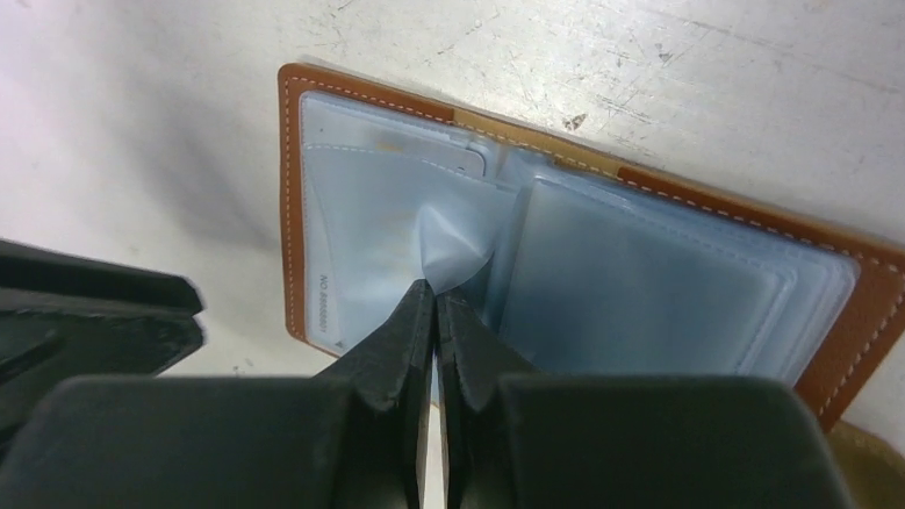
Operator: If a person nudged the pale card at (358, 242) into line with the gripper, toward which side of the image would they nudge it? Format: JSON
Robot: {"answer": "right"}
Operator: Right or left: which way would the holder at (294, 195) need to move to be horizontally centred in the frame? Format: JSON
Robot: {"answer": "right"}
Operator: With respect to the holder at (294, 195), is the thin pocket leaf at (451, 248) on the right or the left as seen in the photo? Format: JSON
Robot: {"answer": "right"}
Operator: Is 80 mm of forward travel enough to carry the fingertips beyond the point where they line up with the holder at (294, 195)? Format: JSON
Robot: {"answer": true}
